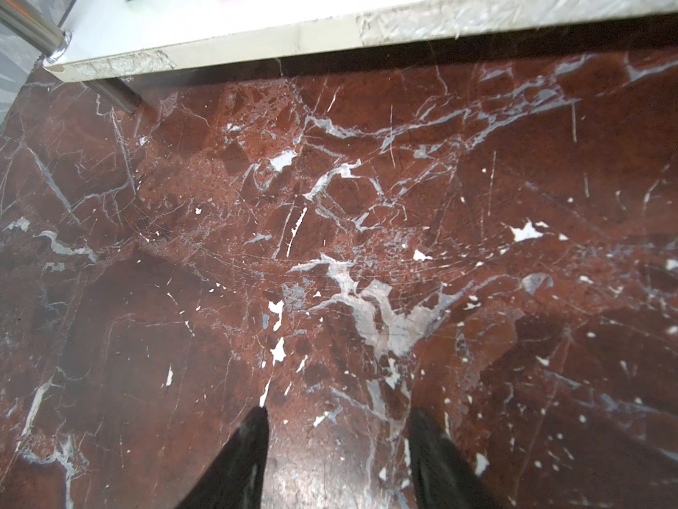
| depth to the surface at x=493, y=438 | 12.1 centimeters |
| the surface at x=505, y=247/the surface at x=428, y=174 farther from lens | the surface at x=428, y=174 |
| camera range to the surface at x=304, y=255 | 17.9 centimeters |
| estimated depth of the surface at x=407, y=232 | 16.0 centimeters |
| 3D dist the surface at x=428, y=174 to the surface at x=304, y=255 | 8.6 centimeters |
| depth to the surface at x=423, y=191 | 16.4 centimeters |
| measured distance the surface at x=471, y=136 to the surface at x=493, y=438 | 14.1 centimeters |
